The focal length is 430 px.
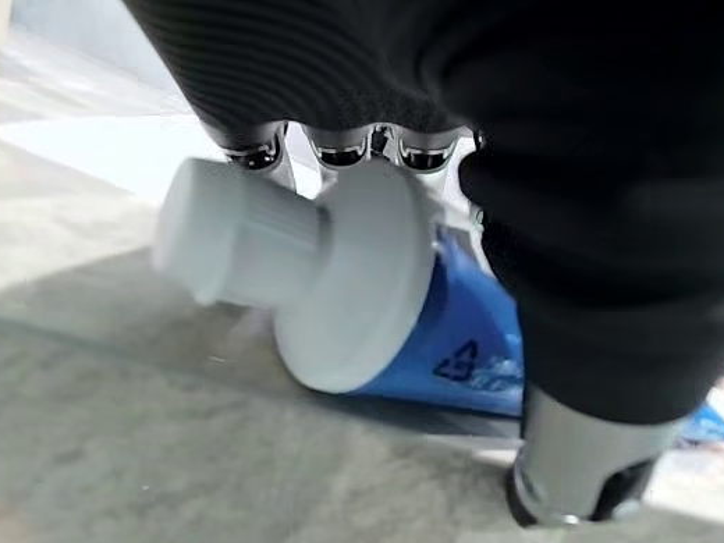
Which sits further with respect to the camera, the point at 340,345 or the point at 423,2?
the point at 340,345

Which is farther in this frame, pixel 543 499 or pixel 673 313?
pixel 543 499

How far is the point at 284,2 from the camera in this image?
67 millimetres

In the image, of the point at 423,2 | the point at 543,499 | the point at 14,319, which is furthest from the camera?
the point at 543,499

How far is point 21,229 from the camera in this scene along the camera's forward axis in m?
0.100

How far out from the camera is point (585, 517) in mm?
99

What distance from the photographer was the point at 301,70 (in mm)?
81

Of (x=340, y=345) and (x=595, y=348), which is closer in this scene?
(x=595, y=348)

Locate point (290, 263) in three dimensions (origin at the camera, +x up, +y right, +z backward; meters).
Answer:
(0.001, -0.015, -0.090)

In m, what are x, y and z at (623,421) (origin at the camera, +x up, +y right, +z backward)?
(-0.029, 0.051, -0.079)

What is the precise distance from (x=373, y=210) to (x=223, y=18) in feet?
0.134

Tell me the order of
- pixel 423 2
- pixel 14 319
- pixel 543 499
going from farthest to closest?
pixel 543 499, pixel 14 319, pixel 423 2

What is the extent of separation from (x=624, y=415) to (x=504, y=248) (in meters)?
0.042

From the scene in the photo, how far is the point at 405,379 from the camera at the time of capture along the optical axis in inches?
3.86

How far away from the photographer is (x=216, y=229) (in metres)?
0.082

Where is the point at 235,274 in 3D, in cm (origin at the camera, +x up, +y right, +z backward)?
(-0.1, -2.4, -8.6)

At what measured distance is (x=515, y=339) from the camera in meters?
0.108

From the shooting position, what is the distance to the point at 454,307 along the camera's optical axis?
0.098 meters

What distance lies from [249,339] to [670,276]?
84mm

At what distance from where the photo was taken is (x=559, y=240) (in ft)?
0.193
